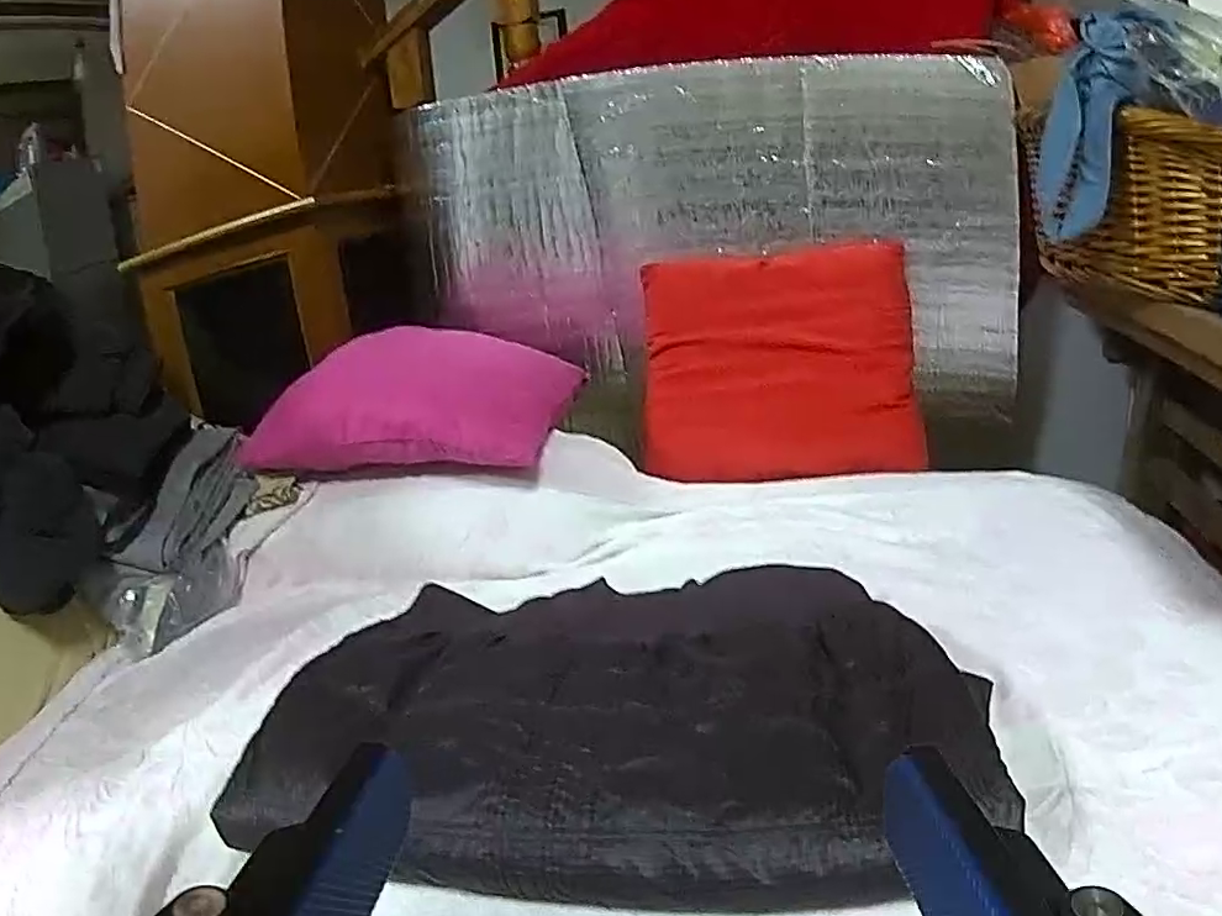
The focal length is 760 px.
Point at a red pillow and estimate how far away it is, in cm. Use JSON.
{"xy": [779, 359], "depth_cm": 102.8}
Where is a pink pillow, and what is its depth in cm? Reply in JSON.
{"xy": [415, 403], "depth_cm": 84.3}
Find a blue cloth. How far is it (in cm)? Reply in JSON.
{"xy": [1083, 129], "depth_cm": 62.9}
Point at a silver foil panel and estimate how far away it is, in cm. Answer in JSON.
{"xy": [749, 156], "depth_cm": 104.0}
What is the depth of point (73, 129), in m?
2.83
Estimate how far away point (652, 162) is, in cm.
106.9
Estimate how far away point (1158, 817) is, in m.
0.39
